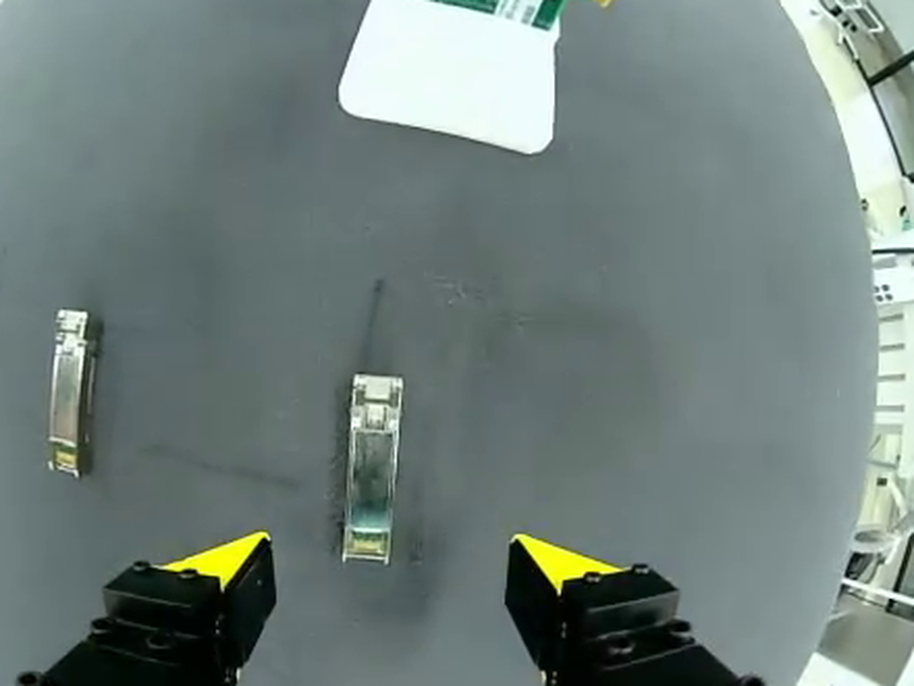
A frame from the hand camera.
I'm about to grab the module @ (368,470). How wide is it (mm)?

roughly 16 mm

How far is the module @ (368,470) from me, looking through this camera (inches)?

roughly 5.2 in

